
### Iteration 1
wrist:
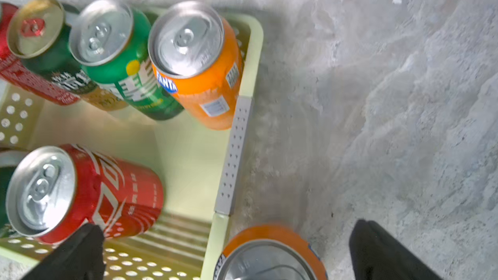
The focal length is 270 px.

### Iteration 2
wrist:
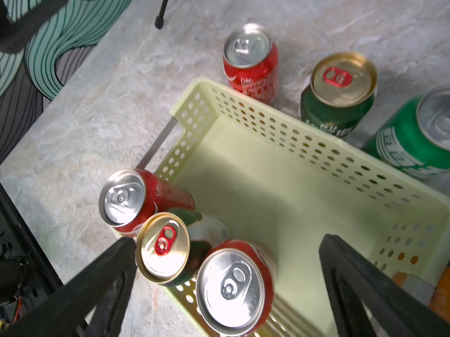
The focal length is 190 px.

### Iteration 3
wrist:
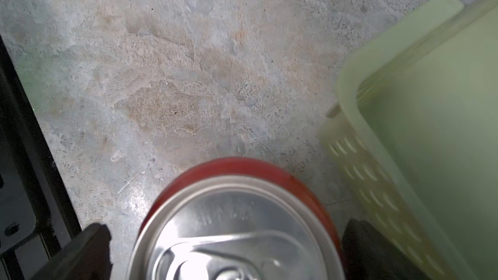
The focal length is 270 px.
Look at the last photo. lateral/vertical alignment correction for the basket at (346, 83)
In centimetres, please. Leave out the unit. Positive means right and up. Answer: [5.1, 5.2]
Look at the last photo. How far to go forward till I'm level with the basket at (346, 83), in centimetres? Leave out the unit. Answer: 4.5
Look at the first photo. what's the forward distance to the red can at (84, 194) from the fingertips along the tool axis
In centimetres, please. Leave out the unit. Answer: 8.0
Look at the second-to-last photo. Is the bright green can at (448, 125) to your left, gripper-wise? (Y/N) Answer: N
